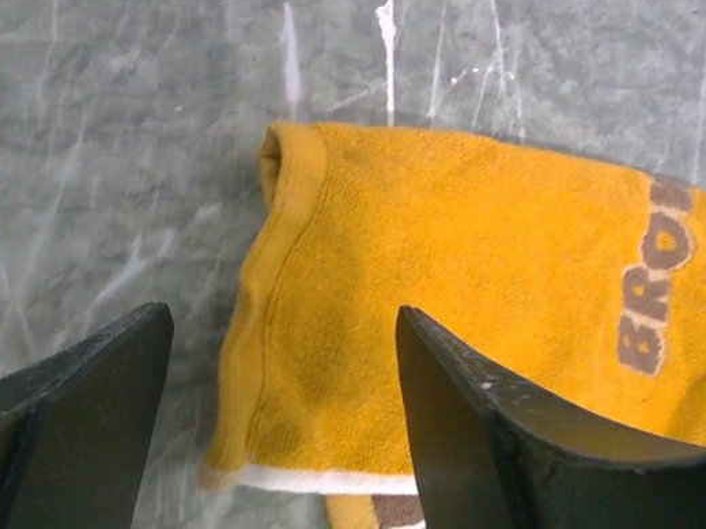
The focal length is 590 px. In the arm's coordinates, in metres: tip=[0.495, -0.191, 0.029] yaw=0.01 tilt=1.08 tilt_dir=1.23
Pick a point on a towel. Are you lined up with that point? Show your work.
Towel: at (603, 276)
Going straight down, the gripper lands at: (255, 317)
Gap right in the picture ~ 0.167 m
Gap up in the picture ~ 0.016 m
Picture right, in the arm's axes = (cos(yaw), sin(yaw)) = (cos(0.01), sin(0.01)) = (1.000, 0.010)
Picture up, in the arm's axes = (-sin(yaw), cos(yaw)) = (-0.010, 1.000)
Move = gap right * picture right + gap up * picture up = 0.167 * (1.000, 0.010) + 0.016 * (-0.010, 1.000) = (0.167, 0.018) m
Target = tip + move = (0.495, -0.191) + (0.167, 0.018) = (0.662, -0.173) m
Length of the move = sqrt(0.167**2 + 0.018**2) = 0.168 m
Lined up (within 0.02 m)? 0.168 >= 0.02, so no
